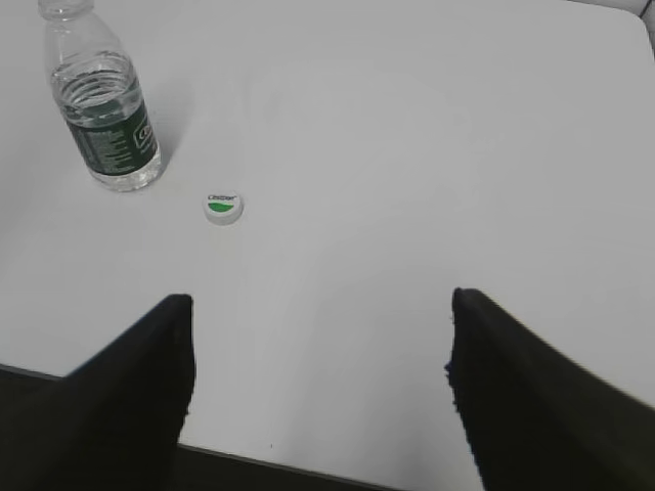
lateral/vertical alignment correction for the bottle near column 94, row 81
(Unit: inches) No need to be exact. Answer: Left: 6 inches / up: 1 inch
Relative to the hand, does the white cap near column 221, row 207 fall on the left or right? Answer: Left
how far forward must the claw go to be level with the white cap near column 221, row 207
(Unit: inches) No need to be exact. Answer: 11 inches
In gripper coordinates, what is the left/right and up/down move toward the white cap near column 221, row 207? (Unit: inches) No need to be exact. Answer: Left: 3 inches / down: 3 inches
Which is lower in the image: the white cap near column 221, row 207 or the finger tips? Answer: The finger tips
